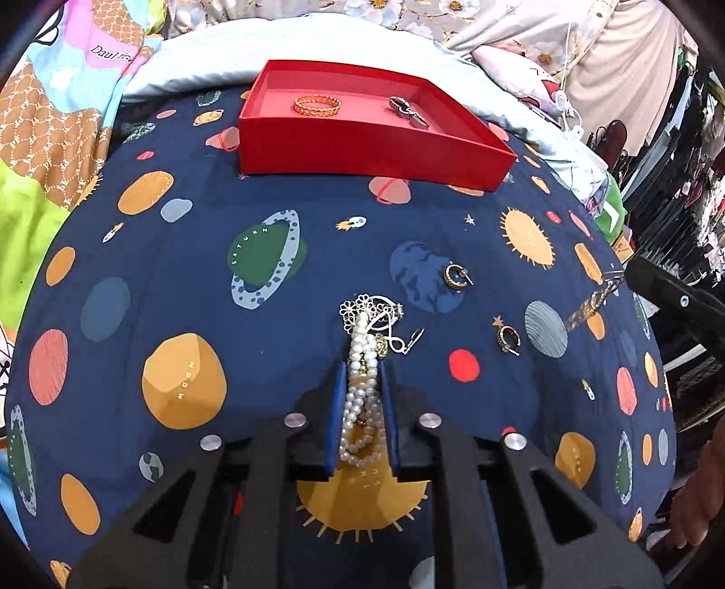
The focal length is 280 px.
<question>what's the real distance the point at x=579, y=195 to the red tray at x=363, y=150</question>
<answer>Measured in 3D, the distance from the point at x=579, y=195 to the red tray at x=363, y=150 is 64.1 cm.</answer>
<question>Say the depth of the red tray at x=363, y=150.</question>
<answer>The red tray at x=363, y=150 lies at roughly 19.1 cm from the camera.</answer>
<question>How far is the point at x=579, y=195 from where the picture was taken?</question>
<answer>As far as I can tell, the point at x=579, y=195 is 50.5 cm from the camera.</answer>
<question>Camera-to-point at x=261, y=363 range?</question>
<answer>As far as I can tell, the point at x=261, y=363 is 12.3 cm from the camera.</answer>
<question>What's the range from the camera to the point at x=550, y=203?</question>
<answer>The point at x=550, y=203 has a depth from the camera of 29.3 cm.</answer>
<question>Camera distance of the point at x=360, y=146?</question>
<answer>The camera's distance to the point at x=360, y=146 comes out to 18.7 cm.</answer>
